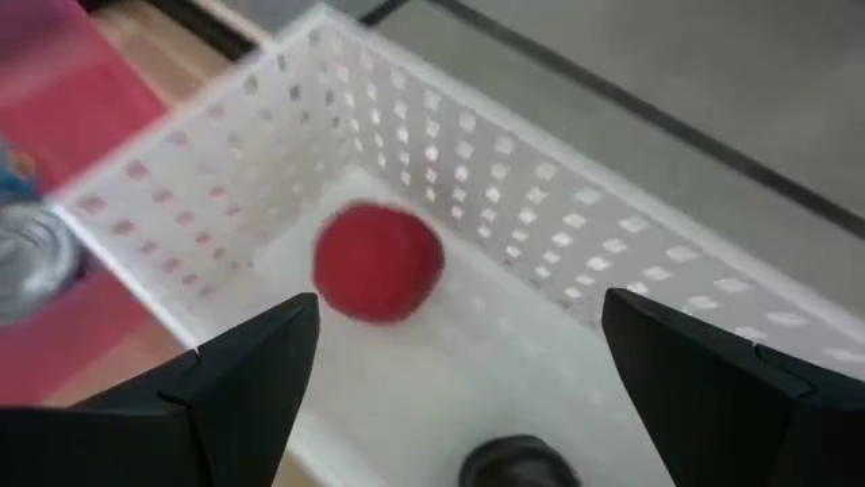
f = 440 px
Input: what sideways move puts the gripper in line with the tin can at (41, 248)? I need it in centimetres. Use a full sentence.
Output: Compared with the fingertips, the tin can at (41, 248) sits off to the side by 23.4 centimetres left.
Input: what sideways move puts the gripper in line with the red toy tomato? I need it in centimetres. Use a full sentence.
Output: Compared with the fingertips, the red toy tomato sits off to the side by 3.4 centimetres left.
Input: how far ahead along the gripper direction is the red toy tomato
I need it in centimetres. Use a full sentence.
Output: The approach depth from the fingertips to the red toy tomato is about 9.7 centimetres.
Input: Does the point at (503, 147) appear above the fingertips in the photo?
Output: Yes.
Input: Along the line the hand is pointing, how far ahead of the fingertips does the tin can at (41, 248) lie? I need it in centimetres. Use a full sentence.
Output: Looking down the gripper's axis, the fingertips are behind the tin can at (41, 248) by 13.6 centimetres.
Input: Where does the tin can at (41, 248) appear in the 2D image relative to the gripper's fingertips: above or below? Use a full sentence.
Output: In the 2D image, the tin can at (41, 248) is above the gripper's fingertips.
